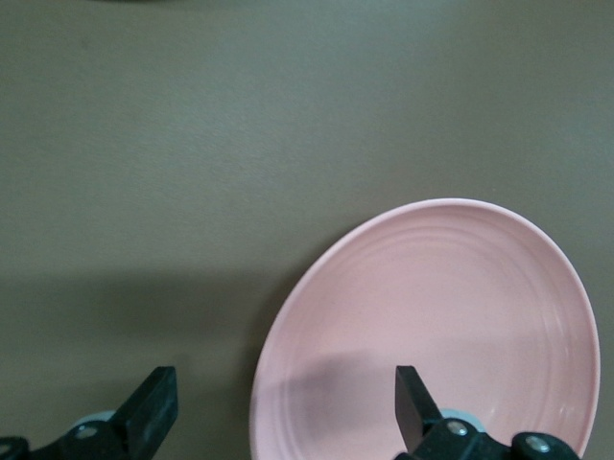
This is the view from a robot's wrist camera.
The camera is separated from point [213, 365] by 178 millimetres.
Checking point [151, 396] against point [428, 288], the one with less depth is point [151, 396].
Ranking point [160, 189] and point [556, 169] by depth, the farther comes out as point [556, 169].
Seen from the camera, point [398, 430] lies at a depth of 202 millimetres.
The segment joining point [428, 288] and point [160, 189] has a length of 147 millimetres.
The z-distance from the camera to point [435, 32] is 203 millimetres.
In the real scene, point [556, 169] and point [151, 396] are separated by 250 millimetres, point to point.
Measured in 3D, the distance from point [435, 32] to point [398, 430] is 220 millimetres.
